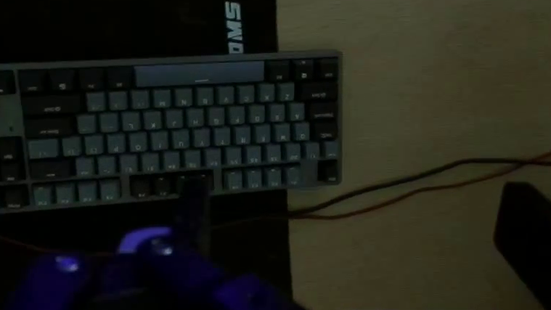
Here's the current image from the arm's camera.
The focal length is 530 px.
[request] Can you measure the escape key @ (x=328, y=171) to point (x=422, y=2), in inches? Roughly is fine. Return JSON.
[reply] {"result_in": 7}
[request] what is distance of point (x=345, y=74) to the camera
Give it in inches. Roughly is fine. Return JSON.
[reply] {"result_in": 21}
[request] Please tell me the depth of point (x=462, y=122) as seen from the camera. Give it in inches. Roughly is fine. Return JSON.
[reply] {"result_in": 23}
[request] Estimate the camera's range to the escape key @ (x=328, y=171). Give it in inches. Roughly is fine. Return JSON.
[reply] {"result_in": 21}
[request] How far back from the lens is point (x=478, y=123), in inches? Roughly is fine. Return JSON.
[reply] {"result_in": 23}
